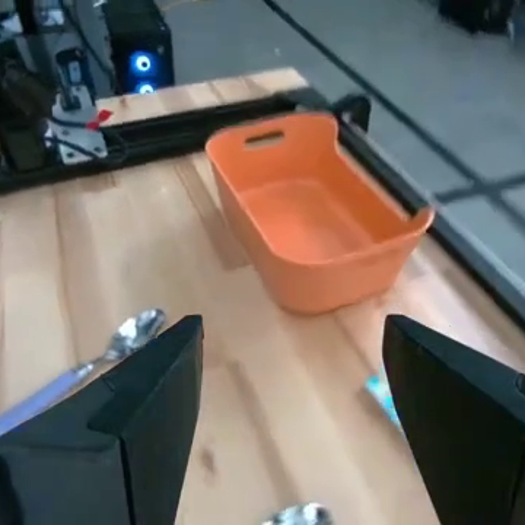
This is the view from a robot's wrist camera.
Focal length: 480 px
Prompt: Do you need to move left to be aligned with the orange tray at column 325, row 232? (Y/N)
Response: N

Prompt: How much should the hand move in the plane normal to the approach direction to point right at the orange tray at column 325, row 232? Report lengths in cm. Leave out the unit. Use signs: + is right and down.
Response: (5.7, 9.0)

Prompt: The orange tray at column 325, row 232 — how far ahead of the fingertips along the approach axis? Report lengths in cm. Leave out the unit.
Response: 36.8

